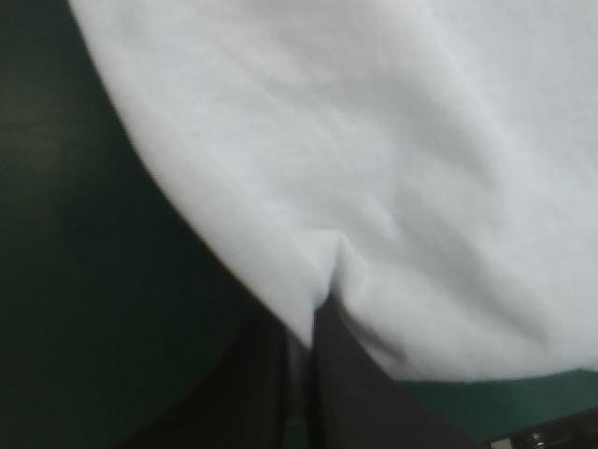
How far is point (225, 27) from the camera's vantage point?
86 millimetres

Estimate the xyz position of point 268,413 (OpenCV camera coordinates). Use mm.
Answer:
(-4, 30, 67)

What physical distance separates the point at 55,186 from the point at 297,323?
0.195 ft

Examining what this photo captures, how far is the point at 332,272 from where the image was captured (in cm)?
10.6

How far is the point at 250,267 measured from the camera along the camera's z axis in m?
0.10

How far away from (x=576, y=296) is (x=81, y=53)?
0.393ft

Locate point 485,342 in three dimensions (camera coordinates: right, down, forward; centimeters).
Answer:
(4.6, 3.4, 11.2)

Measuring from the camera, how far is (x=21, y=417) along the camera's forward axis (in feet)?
0.41

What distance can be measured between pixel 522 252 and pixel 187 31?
8.5cm

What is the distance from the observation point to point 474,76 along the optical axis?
0.09 metres

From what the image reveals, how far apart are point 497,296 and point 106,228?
3.53 inches

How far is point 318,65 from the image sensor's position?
0.09 m

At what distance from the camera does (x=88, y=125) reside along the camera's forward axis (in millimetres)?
93

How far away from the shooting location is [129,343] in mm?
116

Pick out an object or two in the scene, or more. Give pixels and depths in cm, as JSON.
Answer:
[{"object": "T-shirt", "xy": [375, 141], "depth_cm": 9.7}]
